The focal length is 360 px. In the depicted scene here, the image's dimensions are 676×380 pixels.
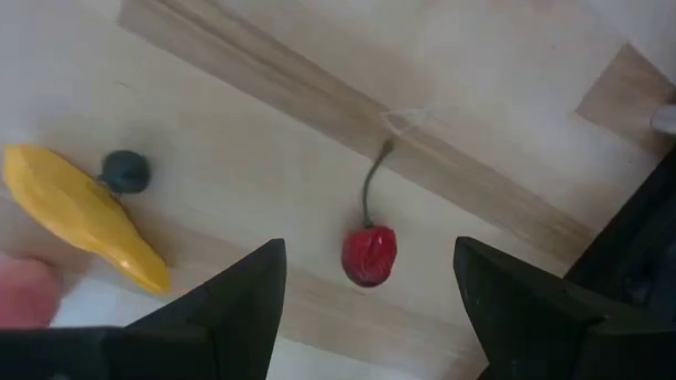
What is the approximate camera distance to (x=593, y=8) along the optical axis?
13.1 centimetres

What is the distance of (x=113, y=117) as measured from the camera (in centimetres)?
11.4

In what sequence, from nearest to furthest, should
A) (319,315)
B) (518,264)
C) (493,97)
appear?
1. (518,264)
2. (493,97)
3. (319,315)

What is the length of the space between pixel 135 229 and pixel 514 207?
0.507 ft

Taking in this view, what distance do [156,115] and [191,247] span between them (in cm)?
5.1

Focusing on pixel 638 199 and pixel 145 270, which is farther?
pixel 638 199

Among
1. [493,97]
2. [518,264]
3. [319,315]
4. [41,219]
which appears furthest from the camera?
[319,315]

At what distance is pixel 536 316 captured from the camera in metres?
0.069

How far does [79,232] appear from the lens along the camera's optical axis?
111 millimetres

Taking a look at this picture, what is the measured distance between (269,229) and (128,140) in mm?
58

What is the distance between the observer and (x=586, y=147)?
154 millimetres

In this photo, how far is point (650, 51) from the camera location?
142 mm

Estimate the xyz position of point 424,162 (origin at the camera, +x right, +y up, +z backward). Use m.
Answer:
(0.034, 0.011, -0.142)

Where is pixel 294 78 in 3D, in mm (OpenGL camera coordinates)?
(-15, 37, -120)

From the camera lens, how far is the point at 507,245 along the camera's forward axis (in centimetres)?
16.7

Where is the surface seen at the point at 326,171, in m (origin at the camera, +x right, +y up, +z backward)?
(-0.004, 0.007, -0.135)

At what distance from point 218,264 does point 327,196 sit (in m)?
0.051

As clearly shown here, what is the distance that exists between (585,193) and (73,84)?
20.6 centimetres

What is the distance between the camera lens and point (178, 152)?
4.80 inches

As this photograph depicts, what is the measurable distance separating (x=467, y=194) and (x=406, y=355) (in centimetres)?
9.1

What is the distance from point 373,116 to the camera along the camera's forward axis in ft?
0.428

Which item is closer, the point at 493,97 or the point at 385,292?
the point at 493,97

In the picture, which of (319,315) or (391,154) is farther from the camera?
(319,315)
